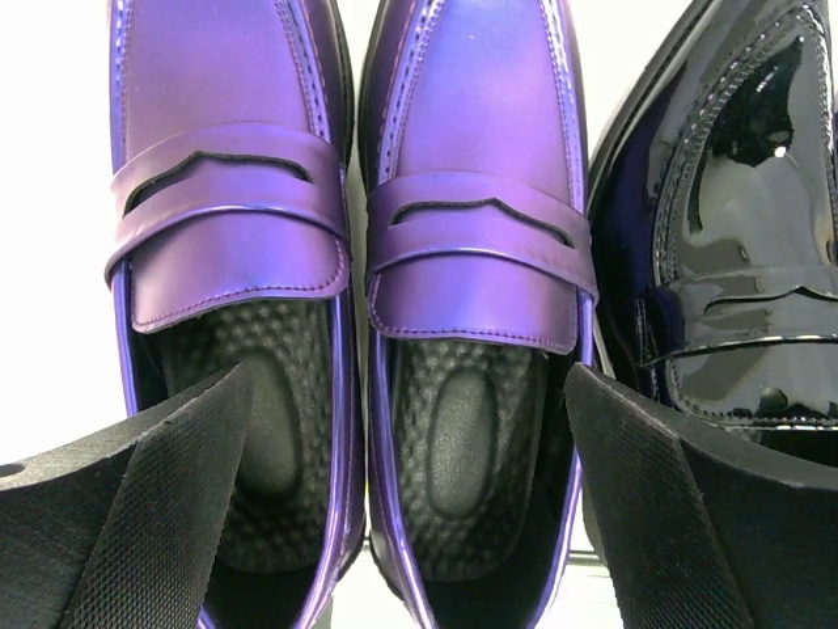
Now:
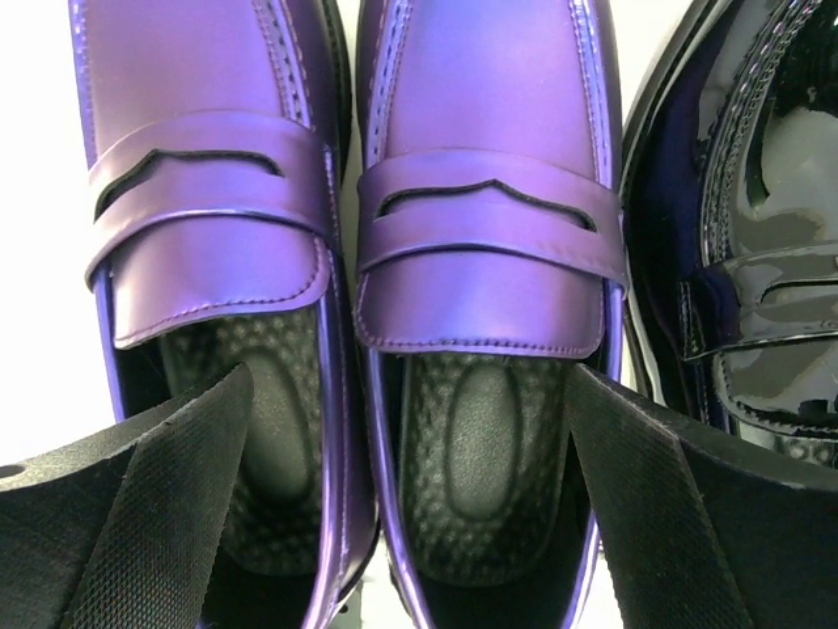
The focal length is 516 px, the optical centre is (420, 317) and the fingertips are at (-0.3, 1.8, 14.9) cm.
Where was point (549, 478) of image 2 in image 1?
[520, 477]
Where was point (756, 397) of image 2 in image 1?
[703, 399]
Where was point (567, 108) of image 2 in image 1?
[550, 145]
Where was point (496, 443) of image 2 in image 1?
[474, 443]
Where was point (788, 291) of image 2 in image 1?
[724, 306]
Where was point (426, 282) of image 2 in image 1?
[437, 280]
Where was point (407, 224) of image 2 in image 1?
[420, 231]
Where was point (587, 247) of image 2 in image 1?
[567, 260]
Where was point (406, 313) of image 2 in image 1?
[419, 306]
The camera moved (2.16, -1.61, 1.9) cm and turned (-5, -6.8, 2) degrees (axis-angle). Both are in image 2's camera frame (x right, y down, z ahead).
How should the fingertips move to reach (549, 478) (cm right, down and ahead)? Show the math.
In image 1: (520, 477)
Lens distortion: small
Without the rotation = (520, 477) rotated by (5, 6.8, -2) degrees = (587, 428)
Disparity in y = 428 - 478 = -50 px
Pixels from centre = 428 - 317 = 111 px
Depth = (focal length · move down - pixels from centre · move ahead) / disparity = (516 · (-1.61) - 111 · 1.9) / (-50) = (-830.76 - 210.9) / (-50) = -1041.66 / (-50) = 20.8 cm
Right of the camera = (x - centre x) · depth / focal length = (549 - 420) · 20.8 / 516 = 5.2 cm
Down from the camera = (y - centre y) · depth / focal length = (478 - 317) · 20.8 / 516 = 6.5 cm
From the fingertips = (right, down, depth) - fingertips = (5.2, 6.5, 20.8) - (-0.3, 1.8, 14.9) = (5.5, 4.7, 5.9) cm
Between the fingers? no
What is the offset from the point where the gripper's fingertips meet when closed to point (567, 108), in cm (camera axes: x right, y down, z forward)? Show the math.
In image 1: (550, 145)
Lens distortion: small
Without the rotation = (550, 145) rotated by (5, 6.8, -2) degrees = (616, 80)
Disparity in x = 616 - 567 = 49 px
Pixels from centre = 616 - 420 = 196 px
Depth = (focal length · move right - pixels from centre · move ahead) / disparity = (516 · 2.16 - 196 · 1.9) / 49 = (1114.56 - 372.4) / 49 = 742.16 / 49 = 15.1 cm
Right of the camera = (x - centre x) · depth / focal length = (567 - 420) · 15.1 / 516 = 4.3 cm
Down from the camera = (y - centre y) · depth / focal length = (108 - 317) · 15.1 / 516 = -6.1 cm
From the fingertips = (right, down, depth) - fingertips = (4.3, -6.1, 15.1) - (-0.3, 1.8, 14.9) = (4.6, -7.9, 0.2) cm
Between the fingers? no
